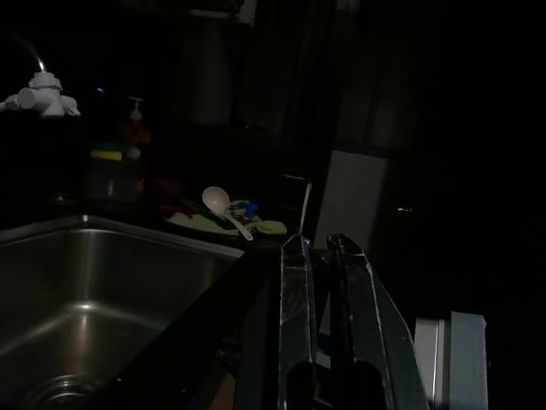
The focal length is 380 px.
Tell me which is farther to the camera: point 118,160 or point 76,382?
point 118,160

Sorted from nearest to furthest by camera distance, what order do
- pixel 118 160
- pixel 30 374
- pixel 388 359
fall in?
pixel 388 359 < pixel 30 374 < pixel 118 160

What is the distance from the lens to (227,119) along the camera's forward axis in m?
1.047

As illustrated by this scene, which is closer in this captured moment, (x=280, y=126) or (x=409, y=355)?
(x=409, y=355)

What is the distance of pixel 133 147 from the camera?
1022 millimetres

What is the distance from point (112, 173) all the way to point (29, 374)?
48.1 cm

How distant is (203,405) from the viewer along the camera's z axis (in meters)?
0.348

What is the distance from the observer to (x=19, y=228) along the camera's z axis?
2.188 feet

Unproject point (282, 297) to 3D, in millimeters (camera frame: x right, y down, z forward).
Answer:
(2, 19, 77)

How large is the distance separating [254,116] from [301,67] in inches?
6.99

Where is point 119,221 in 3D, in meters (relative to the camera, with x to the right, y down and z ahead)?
(-0.334, 0.036, 0.833)

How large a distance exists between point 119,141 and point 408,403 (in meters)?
1.058

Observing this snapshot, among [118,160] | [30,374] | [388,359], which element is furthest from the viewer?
[118,160]

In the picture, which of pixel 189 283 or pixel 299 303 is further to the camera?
pixel 189 283

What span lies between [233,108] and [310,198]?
32.2cm

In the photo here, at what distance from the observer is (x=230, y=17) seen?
89.5 cm

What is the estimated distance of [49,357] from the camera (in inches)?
26.17

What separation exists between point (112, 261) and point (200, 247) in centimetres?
18.7

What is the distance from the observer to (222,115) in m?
1.047

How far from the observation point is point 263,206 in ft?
3.454

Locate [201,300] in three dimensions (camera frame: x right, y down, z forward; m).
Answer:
(-0.092, 0.121, 0.489)

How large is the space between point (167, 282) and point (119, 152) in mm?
369

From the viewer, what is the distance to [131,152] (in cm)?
101.0
